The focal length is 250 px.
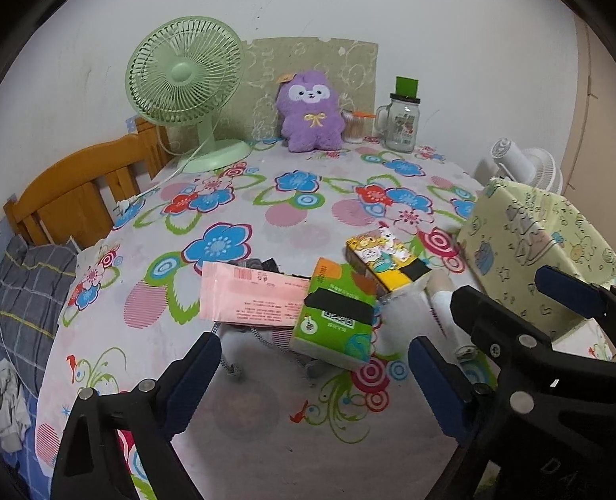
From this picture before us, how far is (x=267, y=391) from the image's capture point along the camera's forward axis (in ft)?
0.483

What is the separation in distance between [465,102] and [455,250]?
65.0 centimetres

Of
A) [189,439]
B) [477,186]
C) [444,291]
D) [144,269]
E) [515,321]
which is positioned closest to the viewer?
[515,321]

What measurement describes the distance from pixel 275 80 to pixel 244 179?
321 mm

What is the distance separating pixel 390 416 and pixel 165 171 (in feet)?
1.973

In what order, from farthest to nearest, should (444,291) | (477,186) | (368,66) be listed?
(368,66) → (477,186) → (444,291)

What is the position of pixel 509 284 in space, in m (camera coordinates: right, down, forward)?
(0.180, 0.027, 0.162)

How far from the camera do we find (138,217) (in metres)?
0.329

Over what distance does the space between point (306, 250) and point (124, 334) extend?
208 millimetres

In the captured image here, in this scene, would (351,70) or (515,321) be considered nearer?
(515,321)

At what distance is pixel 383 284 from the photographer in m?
0.191

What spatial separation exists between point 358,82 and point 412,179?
344 mm

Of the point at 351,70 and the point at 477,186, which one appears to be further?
the point at 351,70

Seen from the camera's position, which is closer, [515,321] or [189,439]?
[515,321]

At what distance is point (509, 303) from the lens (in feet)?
0.527

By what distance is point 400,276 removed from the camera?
0.192 meters

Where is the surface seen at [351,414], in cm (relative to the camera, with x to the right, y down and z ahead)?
(2.8, 10.8, 13.3)

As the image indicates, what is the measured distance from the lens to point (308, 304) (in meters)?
0.156

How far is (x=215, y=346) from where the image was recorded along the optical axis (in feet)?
0.332

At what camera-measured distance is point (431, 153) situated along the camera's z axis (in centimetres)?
54.4

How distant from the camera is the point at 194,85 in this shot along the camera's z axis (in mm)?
308

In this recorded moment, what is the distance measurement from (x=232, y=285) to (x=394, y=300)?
0.445 feet

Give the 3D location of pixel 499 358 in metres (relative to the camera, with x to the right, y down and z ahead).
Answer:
(0.068, 0.037, 0.061)
